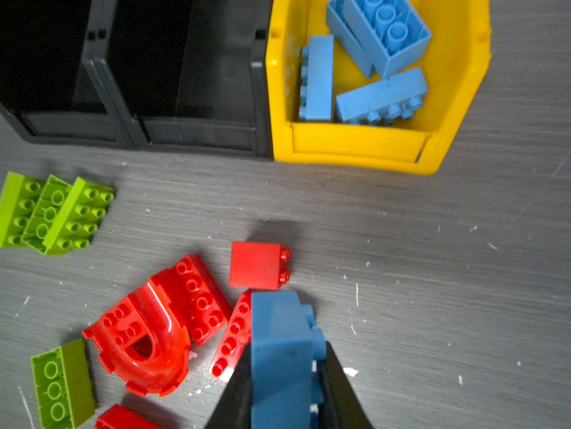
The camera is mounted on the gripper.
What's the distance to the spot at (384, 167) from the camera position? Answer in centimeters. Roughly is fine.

17cm

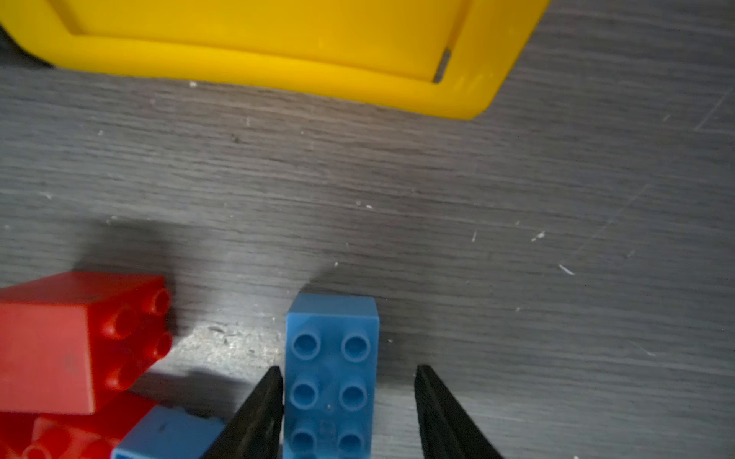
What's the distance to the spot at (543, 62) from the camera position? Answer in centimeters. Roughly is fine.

10cm

